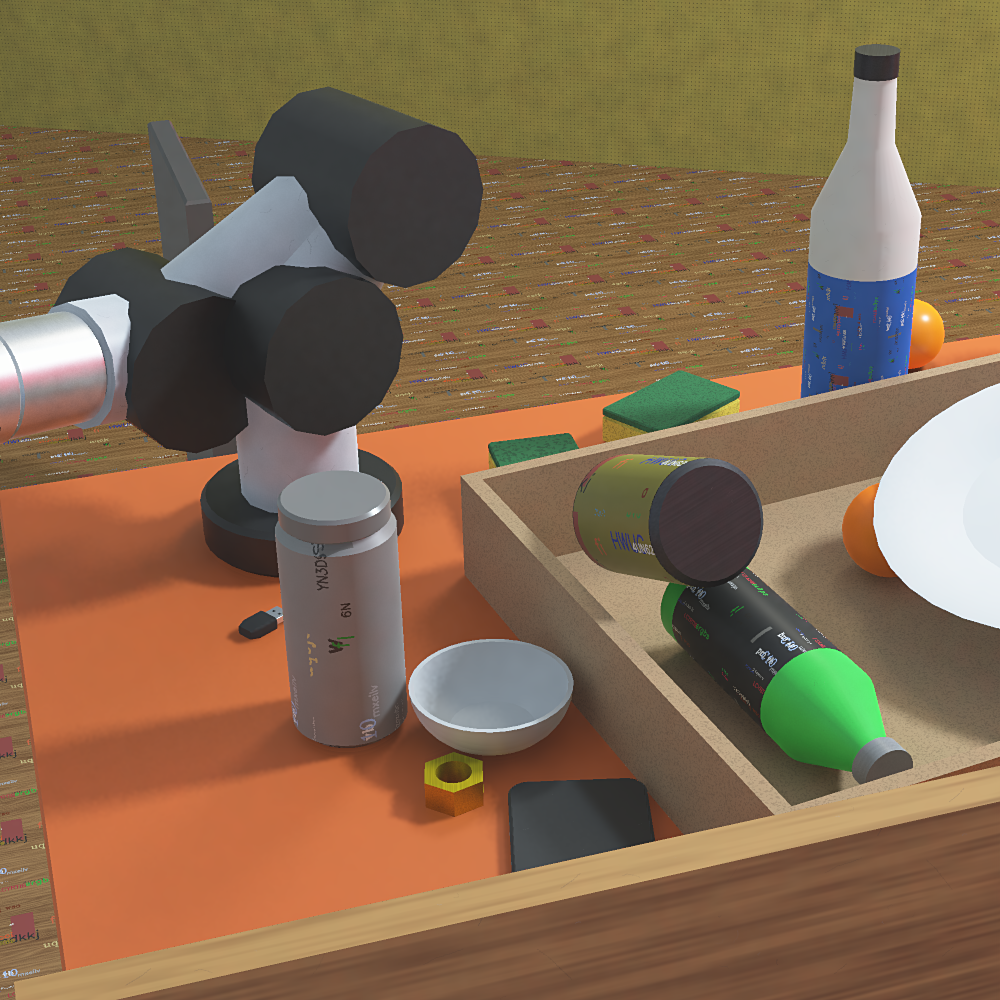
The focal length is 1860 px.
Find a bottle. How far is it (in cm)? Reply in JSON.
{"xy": [863, 245], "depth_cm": 127.4}
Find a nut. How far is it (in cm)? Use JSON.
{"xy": [454, 784], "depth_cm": 101.7}
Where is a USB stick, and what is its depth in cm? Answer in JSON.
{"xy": [261, 623], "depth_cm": 118.3}
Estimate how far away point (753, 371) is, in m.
3.30
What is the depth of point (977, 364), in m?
1.34
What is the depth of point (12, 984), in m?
1.98
